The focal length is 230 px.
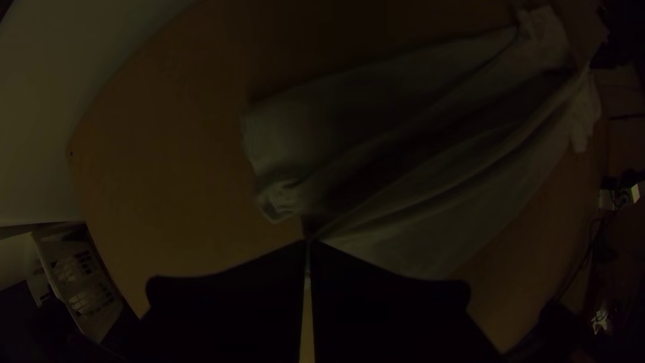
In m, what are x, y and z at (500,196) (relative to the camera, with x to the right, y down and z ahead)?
(0.197, 0.013, 0.176)

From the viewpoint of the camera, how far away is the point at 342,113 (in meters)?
0.177

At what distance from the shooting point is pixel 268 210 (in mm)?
190

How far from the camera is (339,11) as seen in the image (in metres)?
0.206

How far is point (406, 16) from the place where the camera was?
0.661 ft

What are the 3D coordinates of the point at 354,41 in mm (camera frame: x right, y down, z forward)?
(49, -150, 207)

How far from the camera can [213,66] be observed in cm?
21.6

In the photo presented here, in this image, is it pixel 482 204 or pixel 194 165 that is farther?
pixel 194 165

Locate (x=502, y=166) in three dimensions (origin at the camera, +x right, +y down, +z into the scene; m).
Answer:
(0.193, -0.018, 0.169)

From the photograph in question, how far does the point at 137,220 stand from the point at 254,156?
0.188 metres

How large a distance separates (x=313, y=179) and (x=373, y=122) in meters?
0.067

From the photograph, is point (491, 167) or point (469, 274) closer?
point (491, 167)

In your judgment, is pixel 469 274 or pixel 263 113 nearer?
pixel 263 113

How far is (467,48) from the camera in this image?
0.185 m

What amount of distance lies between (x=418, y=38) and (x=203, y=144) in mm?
265

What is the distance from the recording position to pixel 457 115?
0.175 meters

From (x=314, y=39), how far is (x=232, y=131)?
0.128 m

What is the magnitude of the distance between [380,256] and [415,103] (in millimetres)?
135

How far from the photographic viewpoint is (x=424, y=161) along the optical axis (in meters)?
0.171

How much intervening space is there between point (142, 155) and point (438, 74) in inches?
13.09

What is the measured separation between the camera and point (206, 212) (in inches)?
8.82
